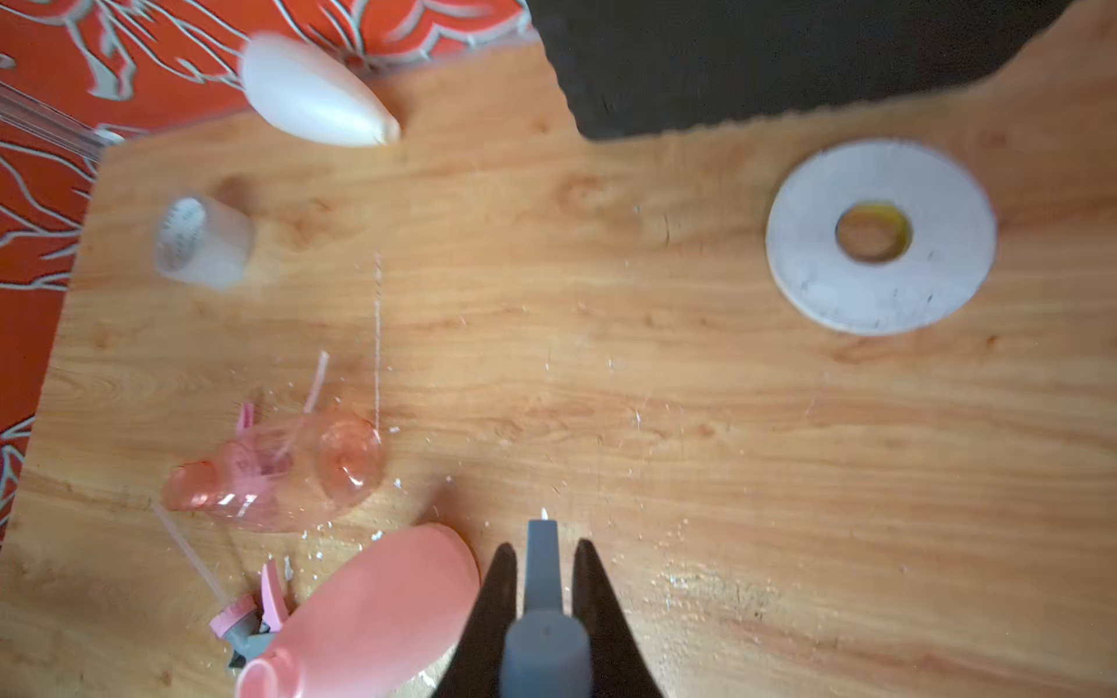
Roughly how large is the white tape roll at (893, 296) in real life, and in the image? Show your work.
True span ≈ 12.4 cm
Opposite edges: (881, 140), (881, 334)
Apparent span = 334 − 140 = 194 px
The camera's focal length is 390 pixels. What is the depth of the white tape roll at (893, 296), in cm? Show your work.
Depth = focal length × true span / apparent span = 390 × 12.4 / 194 = 24.9 cm
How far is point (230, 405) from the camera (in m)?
0.419
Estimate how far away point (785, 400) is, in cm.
26.4
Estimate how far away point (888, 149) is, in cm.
26.3
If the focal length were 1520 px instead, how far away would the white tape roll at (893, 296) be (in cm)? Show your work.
Depth = focal length × true span / apparent span = 1520 × 12.4 / 194 = 97.2 cm
